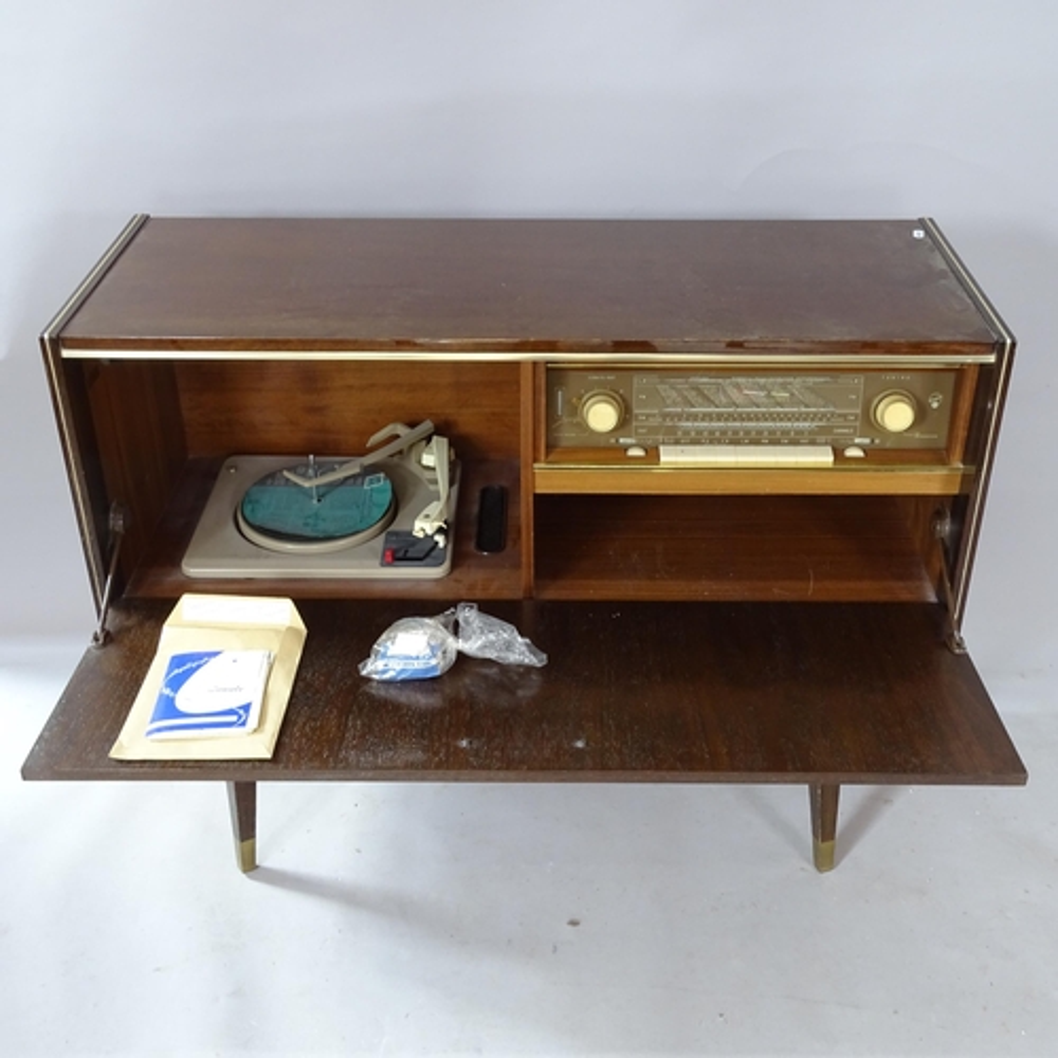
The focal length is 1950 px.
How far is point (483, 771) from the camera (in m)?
2.109
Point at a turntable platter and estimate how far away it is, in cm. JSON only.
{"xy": [316, 511], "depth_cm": 244.6}
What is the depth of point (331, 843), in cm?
272.2
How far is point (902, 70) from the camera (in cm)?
244.0
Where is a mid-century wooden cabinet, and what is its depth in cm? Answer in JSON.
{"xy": [616, 462], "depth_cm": 222.9}
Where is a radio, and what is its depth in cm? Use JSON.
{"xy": [750, 409], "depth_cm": 221.5}
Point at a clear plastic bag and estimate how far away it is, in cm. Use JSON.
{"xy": [445, 644], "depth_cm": 224.9}
